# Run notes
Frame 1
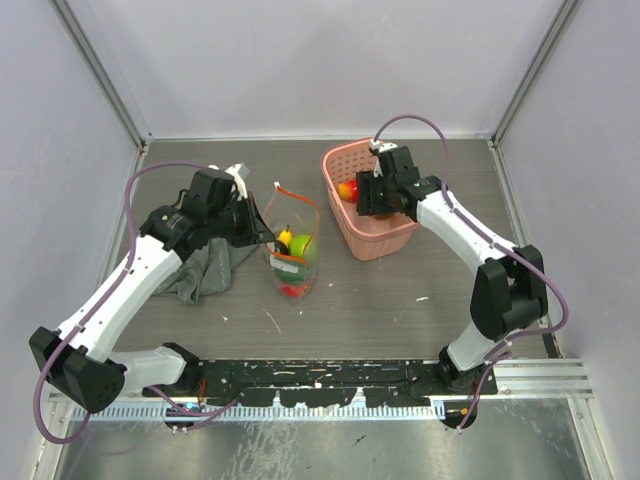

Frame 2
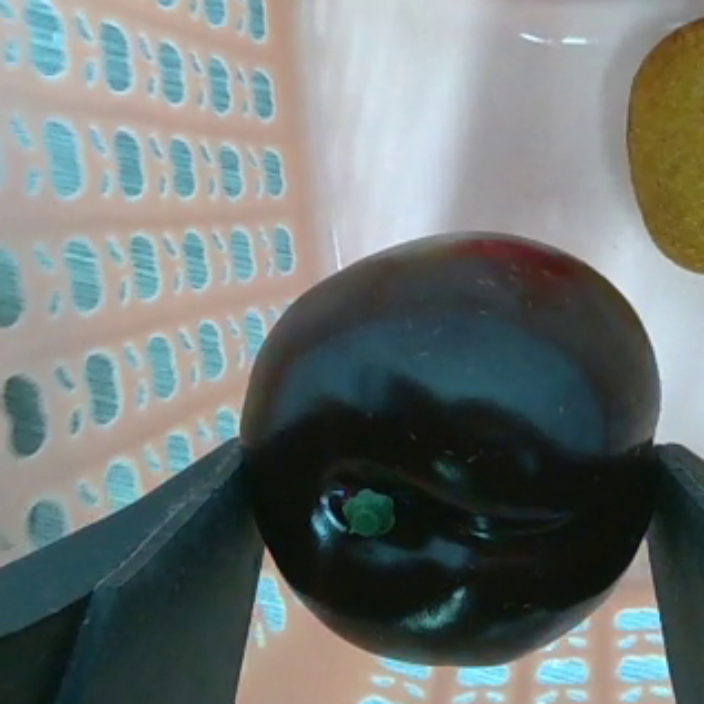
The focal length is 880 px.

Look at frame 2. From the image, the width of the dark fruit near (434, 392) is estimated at 2.4 inches.
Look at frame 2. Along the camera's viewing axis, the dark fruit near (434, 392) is 4.6 inches out.
